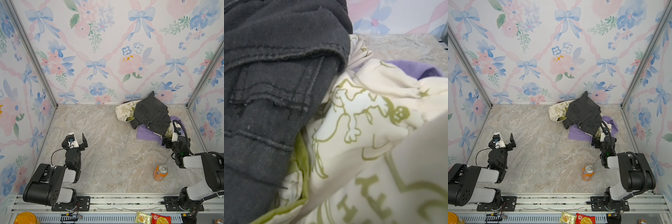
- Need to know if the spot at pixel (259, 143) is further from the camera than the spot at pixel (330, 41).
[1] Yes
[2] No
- [2] No
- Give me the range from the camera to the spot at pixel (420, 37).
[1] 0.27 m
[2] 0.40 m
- [2] 0.40 m
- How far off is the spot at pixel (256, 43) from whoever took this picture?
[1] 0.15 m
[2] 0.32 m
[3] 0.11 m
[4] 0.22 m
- [3] 0.11 m
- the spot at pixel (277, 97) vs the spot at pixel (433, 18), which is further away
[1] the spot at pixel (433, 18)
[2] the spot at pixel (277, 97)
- [1] the spot at pixel (433, 18)
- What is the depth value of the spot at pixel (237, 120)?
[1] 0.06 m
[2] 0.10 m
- [2] 0.10 m
